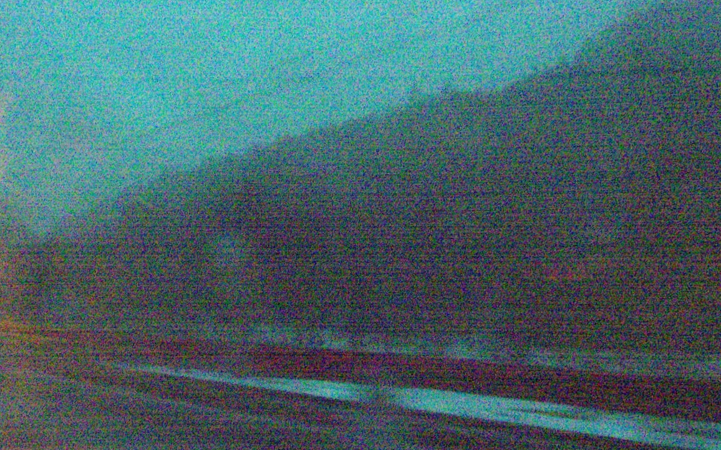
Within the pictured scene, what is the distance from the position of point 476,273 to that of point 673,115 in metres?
60.2

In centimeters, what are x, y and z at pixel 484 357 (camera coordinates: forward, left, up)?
(565, -108, -115)

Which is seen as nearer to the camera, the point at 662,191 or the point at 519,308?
the point at 662,191

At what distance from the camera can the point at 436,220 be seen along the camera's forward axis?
77.9 m

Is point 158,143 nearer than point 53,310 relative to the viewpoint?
Yes

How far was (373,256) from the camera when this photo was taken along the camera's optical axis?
7846 cm

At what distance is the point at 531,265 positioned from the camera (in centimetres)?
6729

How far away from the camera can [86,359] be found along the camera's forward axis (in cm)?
1279

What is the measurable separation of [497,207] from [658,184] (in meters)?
61.9

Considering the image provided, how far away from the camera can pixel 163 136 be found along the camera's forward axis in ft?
8.22

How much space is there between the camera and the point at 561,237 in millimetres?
73728

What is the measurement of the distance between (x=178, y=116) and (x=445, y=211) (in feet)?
252

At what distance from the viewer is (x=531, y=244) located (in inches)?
2718

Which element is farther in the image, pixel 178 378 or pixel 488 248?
pixel 488 248

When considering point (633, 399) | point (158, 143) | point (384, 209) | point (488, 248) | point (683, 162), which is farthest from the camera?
point (384, 209)

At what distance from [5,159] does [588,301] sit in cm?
5860

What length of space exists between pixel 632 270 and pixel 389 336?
1184 inches

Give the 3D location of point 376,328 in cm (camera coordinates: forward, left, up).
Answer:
(7388, -179, -1190)

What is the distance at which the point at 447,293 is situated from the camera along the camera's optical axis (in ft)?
239

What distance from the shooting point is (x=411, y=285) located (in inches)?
2989

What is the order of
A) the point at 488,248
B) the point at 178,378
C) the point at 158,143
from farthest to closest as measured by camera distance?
the point at 488,248 > the point at 178,378 > the point at 158,143

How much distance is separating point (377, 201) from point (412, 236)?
6104mm

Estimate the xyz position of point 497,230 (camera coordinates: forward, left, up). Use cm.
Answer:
(7108, -1470, -70)
